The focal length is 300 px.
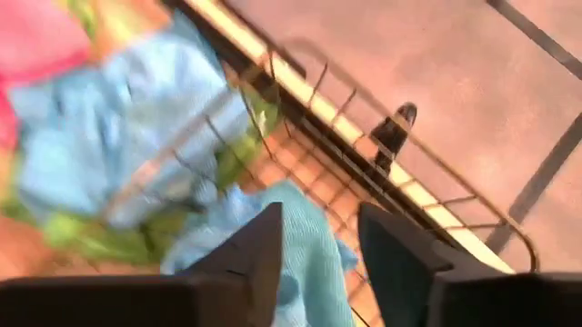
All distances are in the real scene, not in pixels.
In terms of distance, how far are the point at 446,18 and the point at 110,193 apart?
5.079ft

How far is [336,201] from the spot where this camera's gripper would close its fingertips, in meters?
0.197

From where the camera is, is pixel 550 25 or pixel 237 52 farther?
pixel 550 25

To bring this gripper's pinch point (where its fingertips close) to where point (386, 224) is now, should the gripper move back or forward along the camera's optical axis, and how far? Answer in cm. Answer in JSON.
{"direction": "back", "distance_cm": 2.5}

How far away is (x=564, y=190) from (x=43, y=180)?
1706 millimetres

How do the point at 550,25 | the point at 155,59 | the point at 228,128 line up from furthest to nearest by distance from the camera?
the point at 550,25, the point at 155,59, the point at 228,128

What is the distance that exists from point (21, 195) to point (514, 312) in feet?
1.124

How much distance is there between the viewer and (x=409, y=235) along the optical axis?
0.076 meters

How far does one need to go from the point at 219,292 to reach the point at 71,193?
26.7 cm

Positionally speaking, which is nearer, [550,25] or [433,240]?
[433,240]

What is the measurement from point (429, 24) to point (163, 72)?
139.9cm

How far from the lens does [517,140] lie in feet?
4.191

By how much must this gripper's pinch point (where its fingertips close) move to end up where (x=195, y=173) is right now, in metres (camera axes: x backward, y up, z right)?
(-0.119, 0.011, -0.088)

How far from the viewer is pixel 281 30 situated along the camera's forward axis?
1.255 m

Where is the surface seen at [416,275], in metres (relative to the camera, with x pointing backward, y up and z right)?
(-0.064, -0.025, 0.026)

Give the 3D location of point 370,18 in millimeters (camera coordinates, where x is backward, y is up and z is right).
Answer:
(-1305, 644, 329)

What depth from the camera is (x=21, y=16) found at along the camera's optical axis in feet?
0.849

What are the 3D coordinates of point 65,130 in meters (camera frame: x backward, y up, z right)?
(-0.261, 0.030, -0.207)

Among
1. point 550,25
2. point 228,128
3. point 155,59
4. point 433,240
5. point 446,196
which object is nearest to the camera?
point 433,240

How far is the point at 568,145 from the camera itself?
130.1cm

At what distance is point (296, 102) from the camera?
29.9 centimetres

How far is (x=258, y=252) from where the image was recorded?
0.221 feet

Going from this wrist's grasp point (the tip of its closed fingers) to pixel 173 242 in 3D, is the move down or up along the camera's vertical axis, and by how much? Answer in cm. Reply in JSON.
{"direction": "down", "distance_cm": 5.4}

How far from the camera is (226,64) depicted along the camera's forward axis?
31.6cm

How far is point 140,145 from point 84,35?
0.140m

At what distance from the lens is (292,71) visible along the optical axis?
315mm
